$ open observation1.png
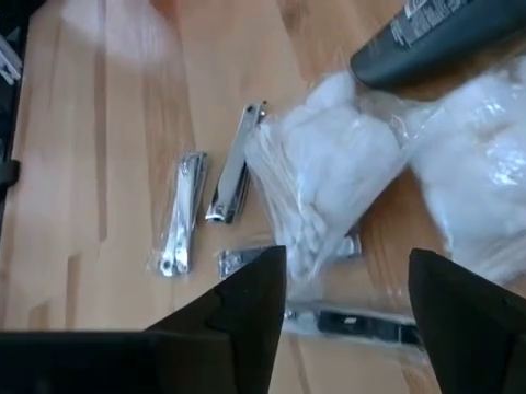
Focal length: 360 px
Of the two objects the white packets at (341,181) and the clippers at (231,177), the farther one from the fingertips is the clippers.
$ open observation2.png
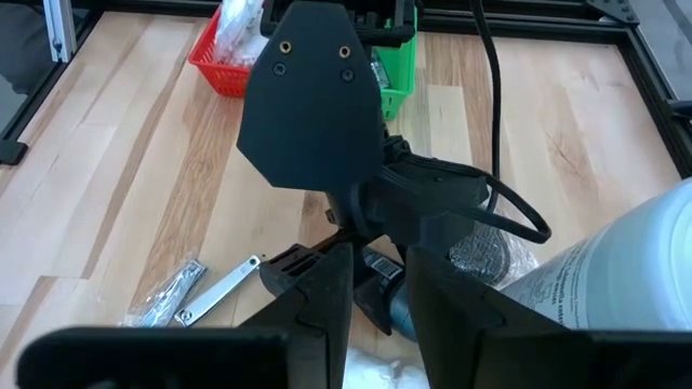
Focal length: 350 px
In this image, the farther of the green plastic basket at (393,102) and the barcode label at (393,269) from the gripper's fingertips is the green plastic basket.
